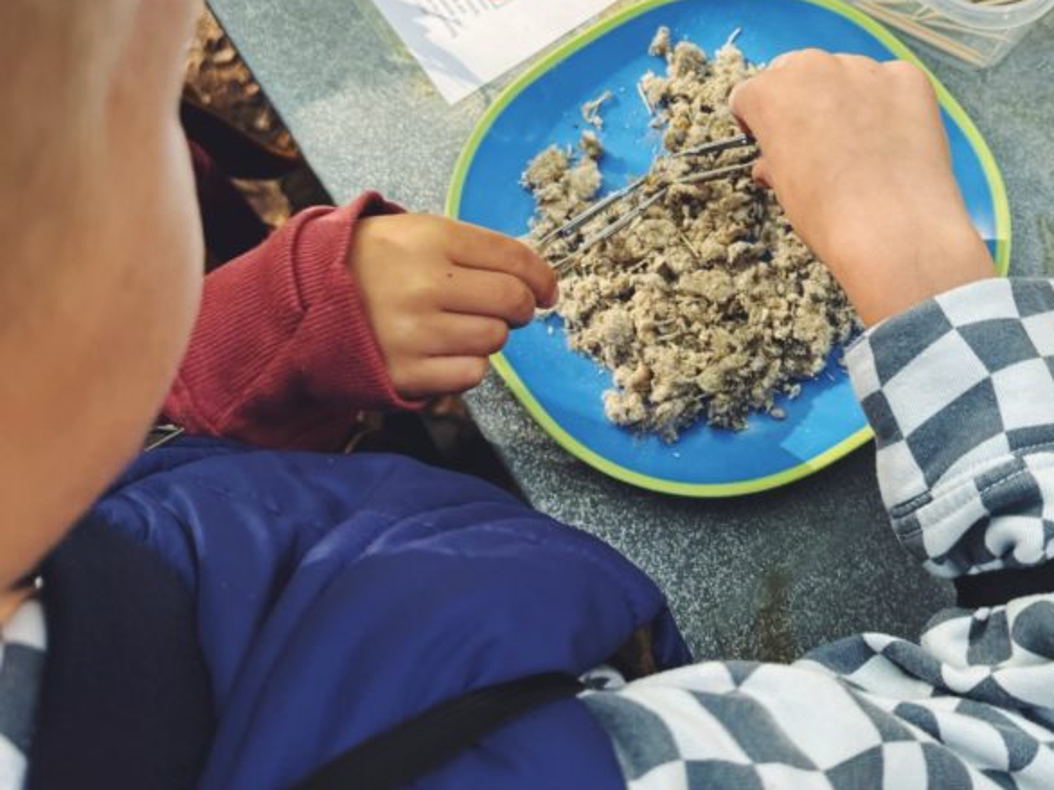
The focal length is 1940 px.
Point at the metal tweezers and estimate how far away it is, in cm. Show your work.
Location: (637, 202)
Edges: (542, 251), (752, 139)
Size in pixels = √((752 − 542)² + (251 − 139)²) = 238 px
Real size ≈ 8.7 cm
Distance from the camera = focal length × real size ÷ size in pixels = 1940 × 8.7 ÷ 238 = 70.9 cm
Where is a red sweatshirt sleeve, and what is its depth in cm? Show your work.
Location: (286, 341)
Edges: (238, 439), (362, 193)
Size in pixels = √((362 − 238)² + (439 − 193)²) = 275 px
Real size ≈ 9.6 cm
Distance from the camera = focal length × real size ÷ size in pixels = 1940 × 9.6 ÷ 275 = 67.7 cm
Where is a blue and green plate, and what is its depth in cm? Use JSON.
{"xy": [630, 153], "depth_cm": 72.5}
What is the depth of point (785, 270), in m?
0.698
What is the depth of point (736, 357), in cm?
67.5
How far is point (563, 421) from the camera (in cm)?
67.9
